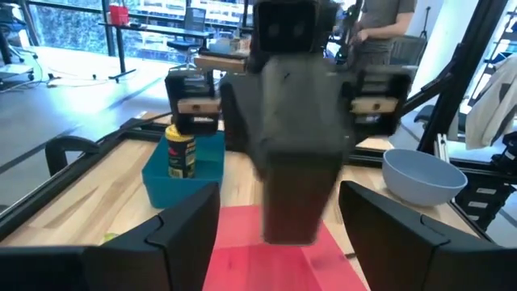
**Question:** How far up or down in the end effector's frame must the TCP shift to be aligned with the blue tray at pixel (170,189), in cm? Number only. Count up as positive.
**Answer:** -14

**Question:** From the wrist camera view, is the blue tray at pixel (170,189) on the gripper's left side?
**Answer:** Yes

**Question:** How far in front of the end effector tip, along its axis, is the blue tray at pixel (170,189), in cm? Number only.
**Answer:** 26

